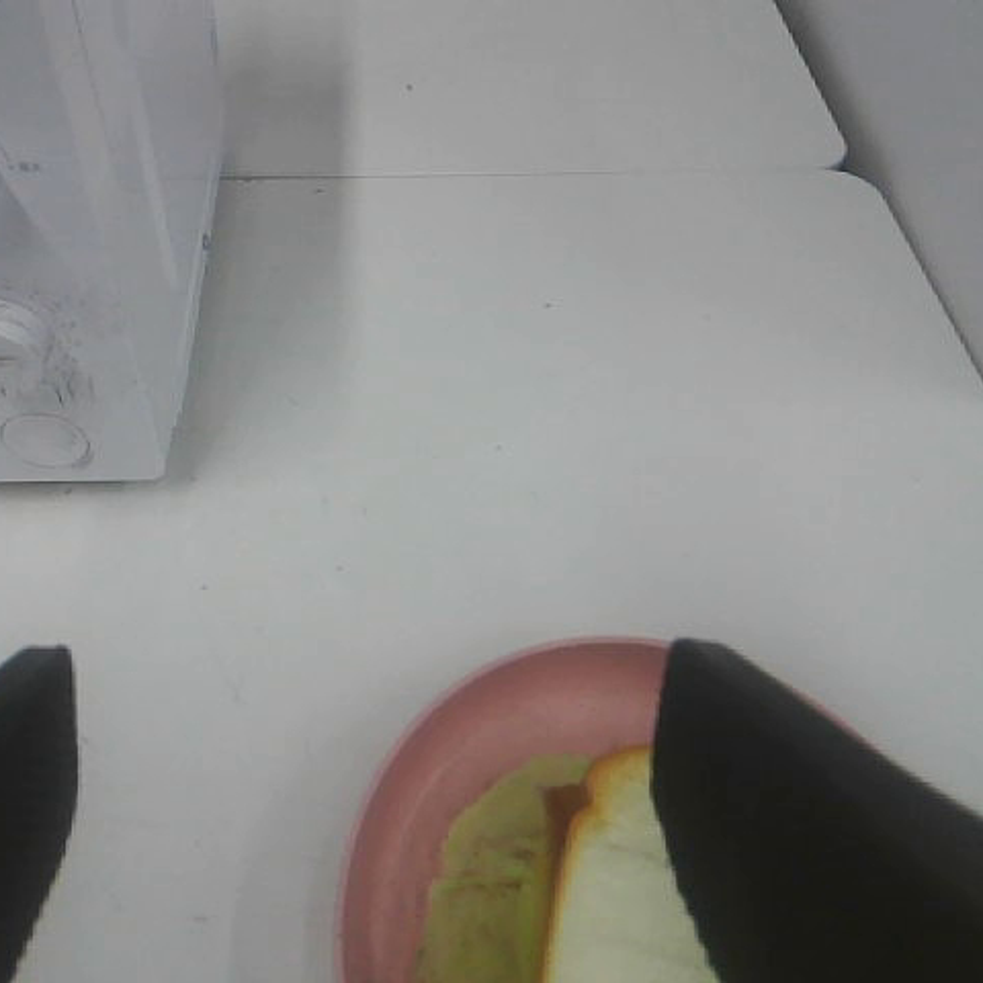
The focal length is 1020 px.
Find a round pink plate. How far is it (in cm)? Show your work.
Pixel: (582, 697)
Edges: (338, 927), (626, 639)
Size in the image = √((626 - 338)² + (927 - 639)²) = 407 px
Physical size ≈ 14.6 cm
Distance from the camera = focal length × physical size / size in the image = 1020 × 14.6 / 407 = 36.6 cm
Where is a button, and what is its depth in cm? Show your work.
Pixel: (46, 441)
Edges: (3, 441), (89, 441)
Size in the image = 89 - 3 = 86 px
Physical size ≈ 3.6 cm
Distance from the camera = focal length × physical size / size in the image = 1020 × 3.6 / 86 = 42.7 cm
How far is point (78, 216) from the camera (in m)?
0.34
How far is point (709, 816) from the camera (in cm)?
10.6
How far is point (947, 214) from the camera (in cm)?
55.1
